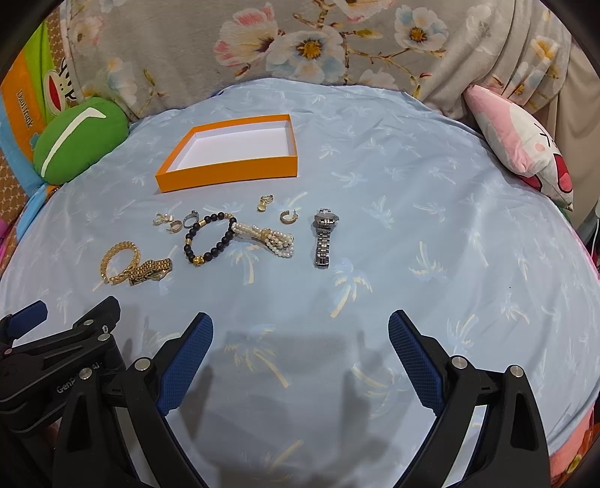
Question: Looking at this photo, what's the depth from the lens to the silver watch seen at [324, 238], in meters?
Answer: About 0.226m from the camera.

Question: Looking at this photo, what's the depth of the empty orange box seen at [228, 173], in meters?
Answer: About 0.292m from the camera.

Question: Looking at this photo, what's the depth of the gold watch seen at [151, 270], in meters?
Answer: About 0.197m from the camera.

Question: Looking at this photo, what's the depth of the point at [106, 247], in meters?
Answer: About 0.229m from the camera.

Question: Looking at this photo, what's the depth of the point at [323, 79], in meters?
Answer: About 0.538m from the camera.

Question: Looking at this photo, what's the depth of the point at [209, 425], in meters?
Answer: About 0.120m from the camera.

